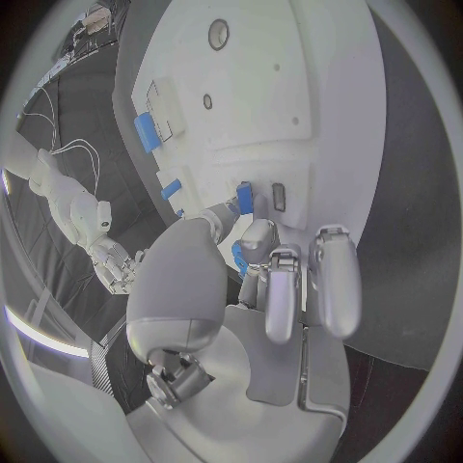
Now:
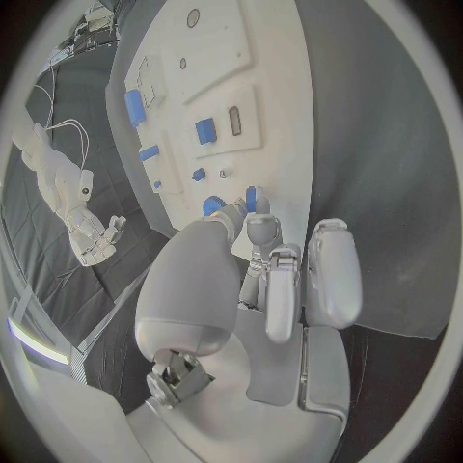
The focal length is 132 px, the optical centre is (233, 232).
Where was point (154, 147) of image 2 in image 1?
[176, 181]
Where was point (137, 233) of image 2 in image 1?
[155, 233]
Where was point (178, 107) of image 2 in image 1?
[203, 149]
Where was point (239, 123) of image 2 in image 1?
[283, 200]
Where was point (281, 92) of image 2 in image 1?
[337, 181]
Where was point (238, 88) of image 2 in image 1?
[286, 160]
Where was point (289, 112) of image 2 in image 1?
[341, 204]
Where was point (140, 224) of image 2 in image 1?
[158, 223]
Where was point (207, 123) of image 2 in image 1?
[245, 190]
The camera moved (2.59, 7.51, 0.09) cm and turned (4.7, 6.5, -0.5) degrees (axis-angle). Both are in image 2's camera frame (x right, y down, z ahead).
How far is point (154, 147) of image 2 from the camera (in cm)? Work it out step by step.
Match in image 1: (176, 181)
Lens distortion: too large to triangulate
Depth ≈ 20.5 cm
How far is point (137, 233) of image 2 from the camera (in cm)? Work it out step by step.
Match in image 1: (155, 233)
Lens distortion: too large to triangulate
Depth ≈ 102.3 cm
